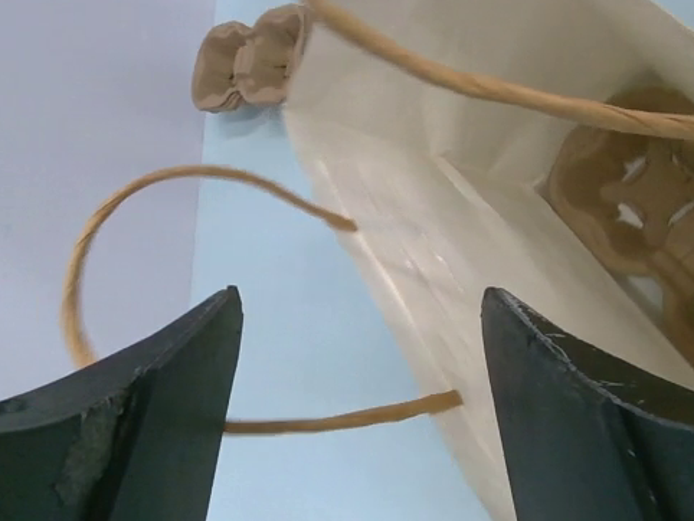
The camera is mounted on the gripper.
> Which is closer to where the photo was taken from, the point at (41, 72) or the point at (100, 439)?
point at (100, 439)
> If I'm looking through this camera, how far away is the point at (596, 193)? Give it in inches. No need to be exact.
15
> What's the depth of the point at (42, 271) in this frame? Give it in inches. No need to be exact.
25
